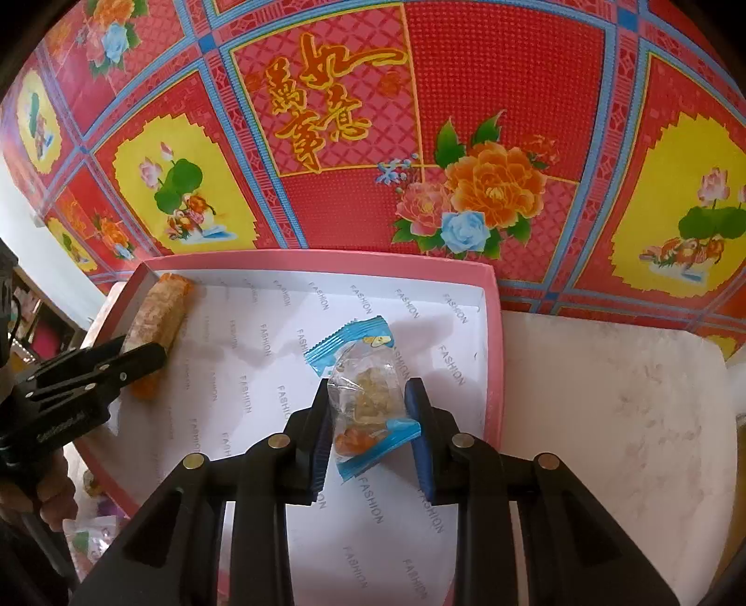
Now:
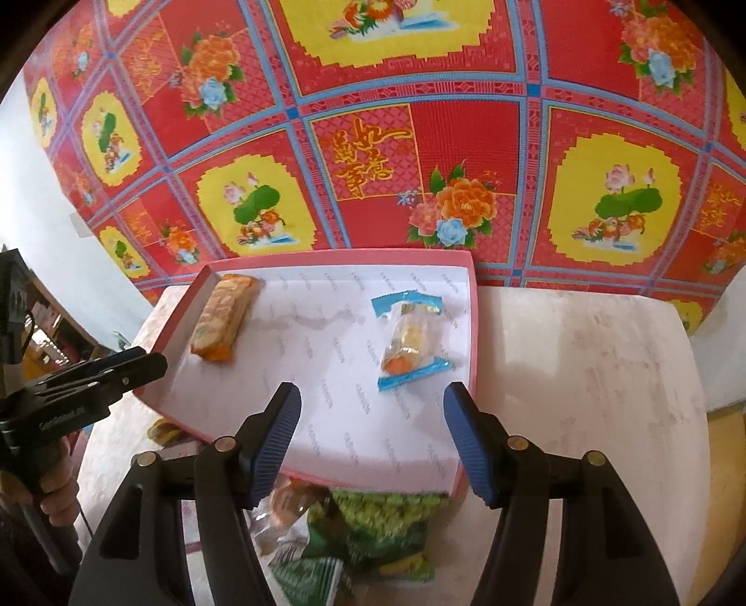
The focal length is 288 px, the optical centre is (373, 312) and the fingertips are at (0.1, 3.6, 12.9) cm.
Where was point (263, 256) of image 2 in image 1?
[198, 254]
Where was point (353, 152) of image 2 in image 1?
[301, 94]
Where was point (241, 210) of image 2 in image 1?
[162, 196]
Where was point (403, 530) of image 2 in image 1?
out of view
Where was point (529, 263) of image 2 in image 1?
[573, 285]
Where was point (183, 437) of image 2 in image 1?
[110, 499]
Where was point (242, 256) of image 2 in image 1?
[177, 253]
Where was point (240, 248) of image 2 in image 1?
[172, 244]
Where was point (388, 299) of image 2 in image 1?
[356, 329]
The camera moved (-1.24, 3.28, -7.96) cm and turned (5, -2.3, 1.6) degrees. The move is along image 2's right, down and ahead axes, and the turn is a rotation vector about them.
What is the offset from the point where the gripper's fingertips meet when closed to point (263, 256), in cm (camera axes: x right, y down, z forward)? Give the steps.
Match in image 1: (198, 254)
Lens distortion: too large to triangulate
Depth by eye ≈ 26.5 cm
Right of the camera ≈ -10.9 cm
Down from the camera ≈ -5.5 cm
From the fingertips = (right, down, depth) - fingertips = (-10.9, -5.5, 26.5) - (0.1, 3.6, 12.9) = (-11.0, -9.1, 13.6) cm
Between the fingers? no
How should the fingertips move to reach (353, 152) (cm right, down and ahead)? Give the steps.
Match in image 1: (301, 94)
Lens distortion: too large to triangulate
Depth by eye ≈ 16.9 cm
Right of the camera ≈ -1.3 cm
Down from the camera ≈ -10.6 cm
From the fingertips = (right, down, depth) - fingertips = (-1.3, -10.6, 16.9) - (0.1, 3.6, 12.9) = (-1.4, -14.2, 4.0) cm
Between the fingers? no
